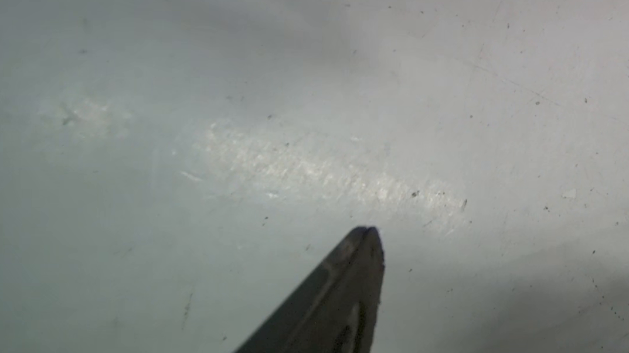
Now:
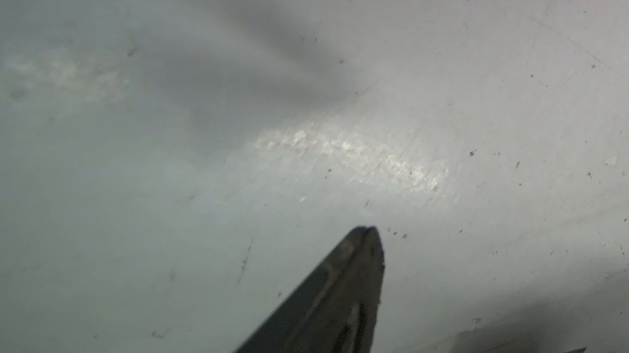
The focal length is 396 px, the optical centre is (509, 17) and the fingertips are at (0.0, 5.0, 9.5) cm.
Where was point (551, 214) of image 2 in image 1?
[508, 250]
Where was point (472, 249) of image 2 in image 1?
[424, 287]
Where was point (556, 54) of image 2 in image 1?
[495, 94]
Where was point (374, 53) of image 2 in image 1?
[303, 107]
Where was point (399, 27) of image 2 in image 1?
[326, 80]
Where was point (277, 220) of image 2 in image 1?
[217, 267]
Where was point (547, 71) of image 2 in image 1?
[487, 111]
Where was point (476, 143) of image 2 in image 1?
[418, 184]
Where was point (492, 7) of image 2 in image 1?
[420, 55]
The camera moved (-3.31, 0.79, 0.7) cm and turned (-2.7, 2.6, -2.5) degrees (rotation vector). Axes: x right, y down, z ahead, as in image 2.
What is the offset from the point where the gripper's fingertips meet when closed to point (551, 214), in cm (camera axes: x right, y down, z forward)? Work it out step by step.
In image 1: (508, 250)
Lens distortion: small
Without the rotation = (508, 250) rotated by (2.7, -2.6, 2.5) degrees = (481, 225)
Shift in x = 481 - 551 = -70 px
Pixels from centre = 481 - 509 = -28 px
Depth = (focal length * move right - pixels from centre * move ahead) / shift = (396 * (-3.31) - (-28) * 0.7) / (-70) = (-1310.76 - (-19.6)) / (-70) = -1291.16 / (-70) = 18.4 cm
Right of the camera ~ 1.9 cm
Down from the camera ~ 8.6 cm
From the fingertips = (right, down, depth) - fingertips = (1.9, 8.6, 18.4) - (0.0, 5.0, 9.5) = (1.9, 3.6, 8.9) cm
Is that point where the fingertips would close? no
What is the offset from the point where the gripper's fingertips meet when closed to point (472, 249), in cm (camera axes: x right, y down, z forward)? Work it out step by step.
In image 1: (424, 287)
Lens distortion: small
Without the rotation = (424, 287) rotated by (2.7, -2.6, 2.5) degrees = (397, 259)
Shift in x = 397 - 472 = -75 px
Pixels from centre = 397 - 509 = -112 px
Depth = (focal length * move right - pixels from centre * move ahead) / shift = (396 * (-3.31) - (-112) * 0.7) / (-75) = (-1310.76 - (-78.4)) / (-75) = -1232.36 / (-75) = 16.4 cm
Right of the camera ~ -1.6 cm
Down from the camera ~ 9.0 cm
From the fingertips = (right, down, depth) - fingertips = (-1.6, 9.0, 16.4) - (0.0, 5.0, 9.5) = (-1.6, 4.0, 6.9) cm
Is that point where the fingertips would close? no
